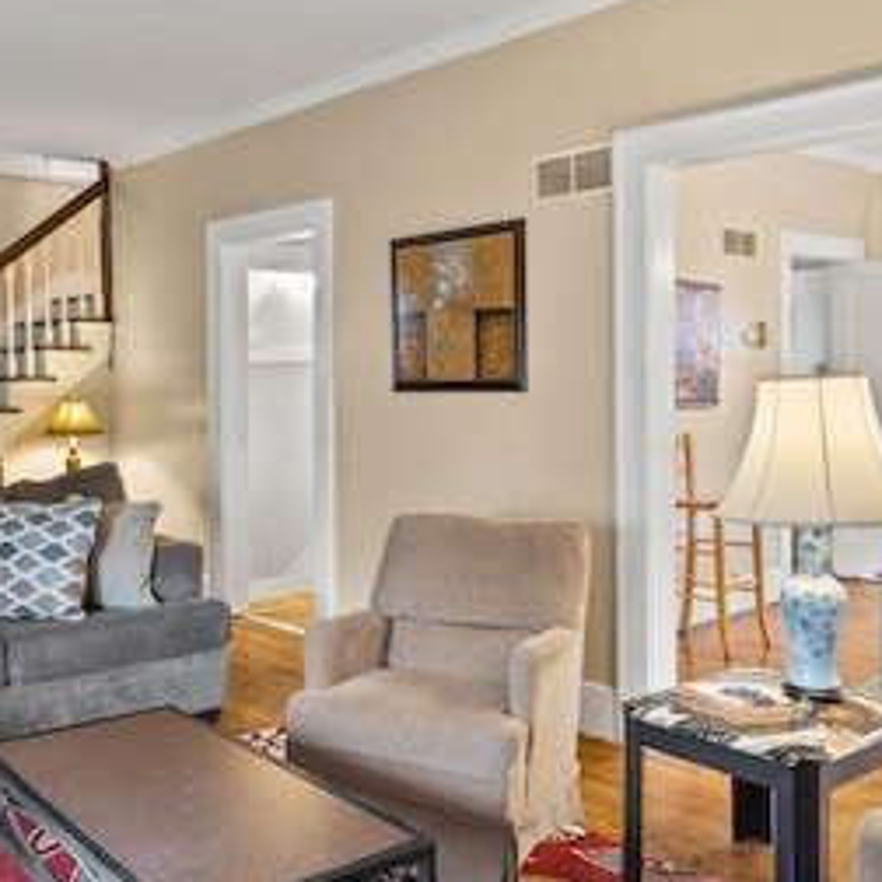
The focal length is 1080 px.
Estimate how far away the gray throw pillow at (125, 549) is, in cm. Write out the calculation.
Opposite edges: (127, 500), (122, 611)
True size: about 40.9 cm
Size in pixels = sqrt((127 - 122)^2 + (611 - 500)^2) = 111 px
Depth = focal length * true size / size in pixels = 1080 * 40.9 / 111 = 397.9 cm
